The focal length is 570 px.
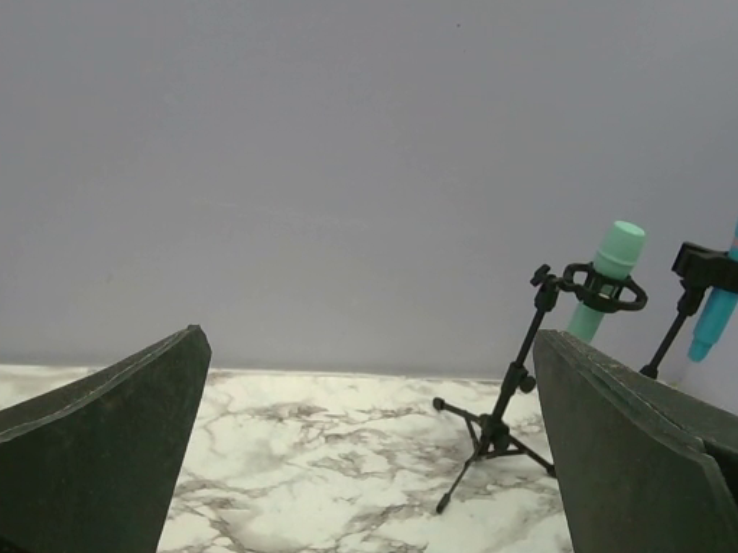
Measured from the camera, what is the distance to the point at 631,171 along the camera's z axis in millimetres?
789

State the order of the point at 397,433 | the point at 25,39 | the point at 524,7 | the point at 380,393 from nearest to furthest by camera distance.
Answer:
the point at 25,39 < the point at 524,7 < the point at 397,433 < the point at 380,393

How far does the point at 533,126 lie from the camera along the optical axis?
0.72 metres

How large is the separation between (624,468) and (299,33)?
0.60 m

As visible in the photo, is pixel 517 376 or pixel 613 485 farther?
pixel 517 376

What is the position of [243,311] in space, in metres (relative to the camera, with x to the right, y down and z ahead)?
(-0.165, 0.046, 0.757)

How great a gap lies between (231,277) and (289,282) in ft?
0.24

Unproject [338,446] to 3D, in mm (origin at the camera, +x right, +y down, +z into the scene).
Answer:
(-37, 211, 702)

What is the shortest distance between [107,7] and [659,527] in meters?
0.63

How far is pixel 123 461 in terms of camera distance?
105mm

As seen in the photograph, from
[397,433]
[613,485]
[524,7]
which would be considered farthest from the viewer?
[397,433]

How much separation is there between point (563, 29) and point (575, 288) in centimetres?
31.4

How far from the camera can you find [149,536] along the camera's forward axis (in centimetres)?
11.6

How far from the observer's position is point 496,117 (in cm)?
70.3

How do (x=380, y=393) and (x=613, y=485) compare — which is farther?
(x=380, y=393)

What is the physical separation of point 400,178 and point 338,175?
80 millimetres

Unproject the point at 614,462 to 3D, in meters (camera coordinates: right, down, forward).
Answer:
(0.043, 0.033, 0.097)

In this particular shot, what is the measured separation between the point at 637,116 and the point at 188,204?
0.60 metres

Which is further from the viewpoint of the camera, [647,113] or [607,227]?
[607,227]

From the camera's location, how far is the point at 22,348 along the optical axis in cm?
71.1

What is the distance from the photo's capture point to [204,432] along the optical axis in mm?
678

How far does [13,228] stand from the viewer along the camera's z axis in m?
0.64

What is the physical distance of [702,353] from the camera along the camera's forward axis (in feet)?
2.35
